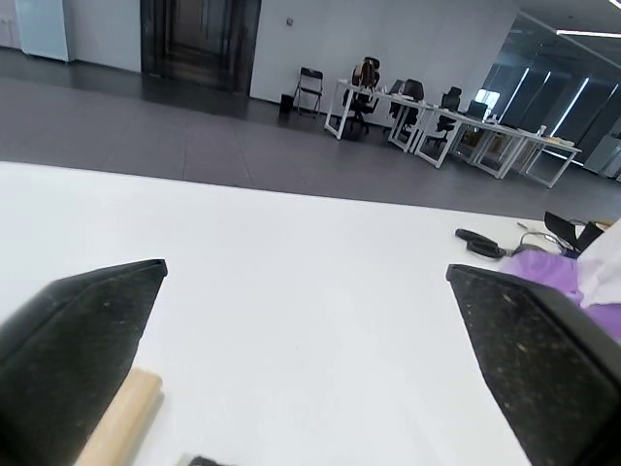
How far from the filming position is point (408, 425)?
19.2 cm

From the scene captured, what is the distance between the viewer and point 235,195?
0.421m

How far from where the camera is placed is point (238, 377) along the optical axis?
7.55 inches

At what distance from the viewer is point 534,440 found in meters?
0.062

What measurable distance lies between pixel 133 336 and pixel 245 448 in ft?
0.367

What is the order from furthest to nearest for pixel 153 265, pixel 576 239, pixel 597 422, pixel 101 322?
pixel 576 239
pixel 153 265
pixel 101 322
pixel 597 422

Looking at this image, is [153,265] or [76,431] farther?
[153,265]

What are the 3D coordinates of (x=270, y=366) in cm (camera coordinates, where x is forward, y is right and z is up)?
(20.4, -2.7, -8.1)

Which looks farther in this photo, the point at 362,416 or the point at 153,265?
the point at 362,416

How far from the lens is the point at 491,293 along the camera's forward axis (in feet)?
0.250

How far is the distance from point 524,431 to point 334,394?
148 millimetres

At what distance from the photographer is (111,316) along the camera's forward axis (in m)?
0.073

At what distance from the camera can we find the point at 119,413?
0.499ft

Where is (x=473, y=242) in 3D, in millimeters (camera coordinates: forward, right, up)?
(473, 263, 12)

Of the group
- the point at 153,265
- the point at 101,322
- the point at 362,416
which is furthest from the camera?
the point at 362,416

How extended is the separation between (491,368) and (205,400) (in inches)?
6.17

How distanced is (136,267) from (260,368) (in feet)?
0.457

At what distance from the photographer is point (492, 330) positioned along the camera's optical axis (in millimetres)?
75

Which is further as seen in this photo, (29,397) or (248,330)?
(248,330)

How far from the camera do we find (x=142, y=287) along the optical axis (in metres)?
0.086

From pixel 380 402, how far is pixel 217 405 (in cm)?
10.7

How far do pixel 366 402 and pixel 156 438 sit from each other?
126mm

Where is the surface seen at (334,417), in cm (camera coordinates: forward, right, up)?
(18.5, 1.6, -10.5)
